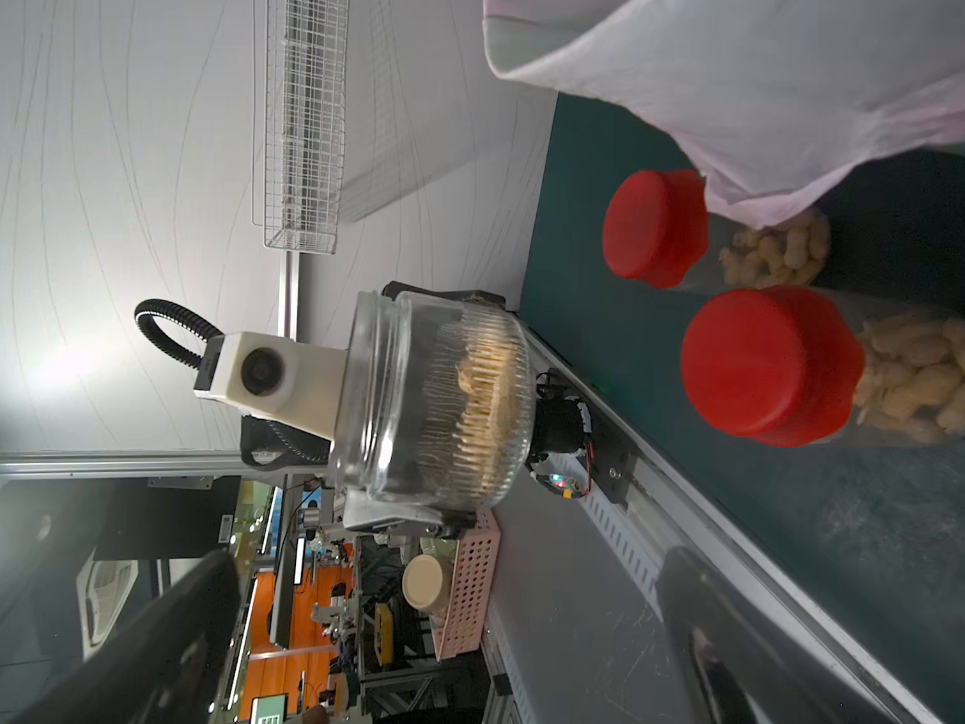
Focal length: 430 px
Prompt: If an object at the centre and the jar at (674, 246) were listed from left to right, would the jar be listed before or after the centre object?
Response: after

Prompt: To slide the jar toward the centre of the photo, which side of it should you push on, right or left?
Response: right

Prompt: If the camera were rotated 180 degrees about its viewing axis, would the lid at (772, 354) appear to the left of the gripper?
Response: yes

